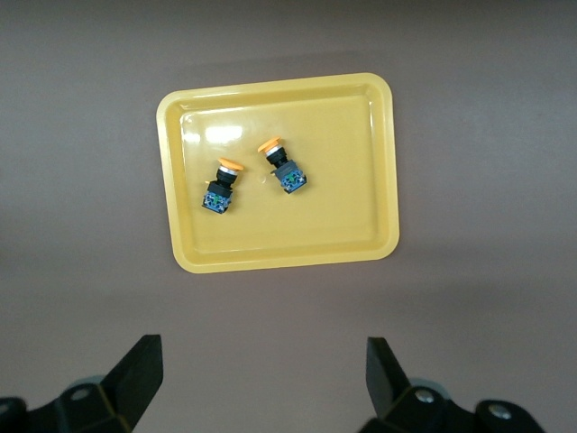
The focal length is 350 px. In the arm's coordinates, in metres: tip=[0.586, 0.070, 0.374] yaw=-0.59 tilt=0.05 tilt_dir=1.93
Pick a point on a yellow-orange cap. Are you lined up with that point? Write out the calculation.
Yellow-orange cap: at (273, 142)
Where the gripper would land: (291, 235)
Gap right in the image ≈ -0.023 m
Gap up in the image ≈ 0.137 m
Image right, in the arm's axes = (cos(yaw), sin(yaw)) = (cos(-0.59), sin(-0.59)) = (0.831, -0.556)
Image up, in the arm's axes = (-sin(yaw), cos(yaw)) = (0.556, 0.831)
Move = gap right · image right + gap up · image up = -0.023 · (0.831, -0.556) + 0.137 · (0.556, 0.831) = (0.057, 0.127) m
Target = tip + move = (0.586, 0.070) + (0.057, 0.127) = (0.643, 0.197) m
Distance to move = √(0.057² + 0.127²) = 0.139 m
Lined up (within 0.02 m)? 0.139 ≥ 0.02, so no
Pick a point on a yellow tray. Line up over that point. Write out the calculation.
Yellow tray: at (334, 121)
Where the gripper would land: (291, 235)
Gap right in the image ≈ 0.065 m
Gap up in the image ≈ 0.171 m
Image right, in the arm's axes = (cos(yaw), sin(yaw)) = (cos(-0.59), sin(-0.59)) = (0.831, -0.556)
Image up, in the arm's axes = (-sin(yaw), cos(yaw)) = (0.556, 0.831)
Move = gap right · image right + gap up · image up = 0.065 · (0.831, -0.556) + 0.171 · (0.556, 0.831) = (0.149, 0.106) m
Target = tip + move = (0.586, 0.070) + (0.149, 0.106) = (0.735, 0.176) m
Distance to move = √(0.149² + 0.106²) = 0.183 m
Lined up before moving (within 0.02 m)? 0.183 ≥ 0.02, so no
